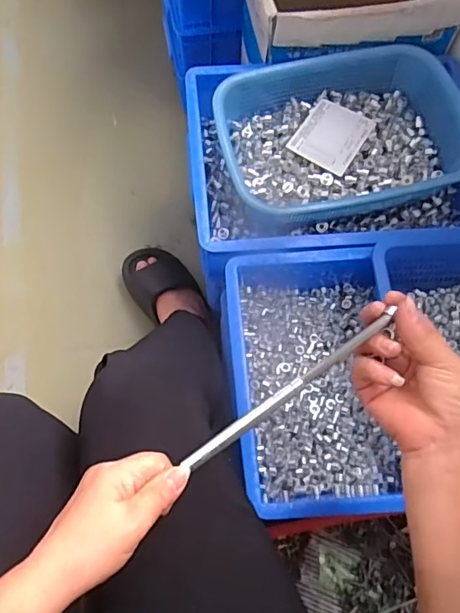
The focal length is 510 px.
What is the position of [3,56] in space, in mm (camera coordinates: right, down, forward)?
(-526, -582, 1151)

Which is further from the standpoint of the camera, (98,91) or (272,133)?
(98,91)

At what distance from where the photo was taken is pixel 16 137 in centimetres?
105.3

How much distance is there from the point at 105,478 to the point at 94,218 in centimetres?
69.4

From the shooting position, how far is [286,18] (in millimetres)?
693

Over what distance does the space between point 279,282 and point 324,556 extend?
37.8 centimetres

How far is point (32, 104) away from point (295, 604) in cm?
107.8

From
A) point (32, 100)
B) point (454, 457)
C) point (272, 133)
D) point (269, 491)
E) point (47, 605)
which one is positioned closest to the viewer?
point (47, 605)

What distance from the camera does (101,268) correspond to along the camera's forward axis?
0.947 metres

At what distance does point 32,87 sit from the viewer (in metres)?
1.126

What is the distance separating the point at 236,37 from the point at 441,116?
414 mm

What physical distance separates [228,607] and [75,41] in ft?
4.037

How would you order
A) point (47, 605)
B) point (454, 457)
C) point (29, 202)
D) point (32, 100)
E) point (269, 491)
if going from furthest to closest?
point (32, 100) > point (29, 202) > point (269, 491) > point (454, 457) > point (47, 605)

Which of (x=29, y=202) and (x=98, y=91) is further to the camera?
(x=98, y=91)

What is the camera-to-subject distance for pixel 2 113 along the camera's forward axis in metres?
1.083

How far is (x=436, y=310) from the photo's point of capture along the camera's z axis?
27.19 inches

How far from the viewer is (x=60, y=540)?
35.1 cm

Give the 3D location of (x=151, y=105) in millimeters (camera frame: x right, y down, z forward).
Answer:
(-181, -464, 1154)

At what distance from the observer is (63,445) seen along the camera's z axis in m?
0.503

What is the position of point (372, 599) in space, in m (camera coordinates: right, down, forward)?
(0.182, 0.376, 0.672)

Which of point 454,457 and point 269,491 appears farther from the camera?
point 269,491

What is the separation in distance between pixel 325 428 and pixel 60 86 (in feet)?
3.144

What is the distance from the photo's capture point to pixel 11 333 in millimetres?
924
